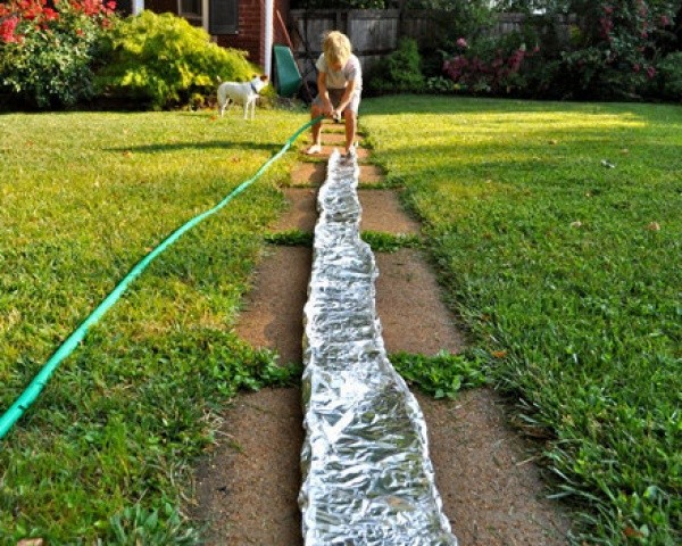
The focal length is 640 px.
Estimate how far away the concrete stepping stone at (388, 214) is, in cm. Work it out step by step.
Opposite edges: (361, 226), (419, 226)
Physical size ≈ 32.3 cm
Size in pixels = 419 - 361 = 58 px
Depth = focal length × physical size / size in pixels = 640 × 32.3 / 58 = 356.4 cm
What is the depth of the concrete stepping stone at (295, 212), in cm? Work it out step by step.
Opposite edges: (294, 187), (294, 230)
Physical size ≈ 23.4 cm
Size in pixels = 230 - 187 = 43 px
Depth = focal length × physical size / size in pixels = 640 × 23.4 / 43 = 348.3 cm
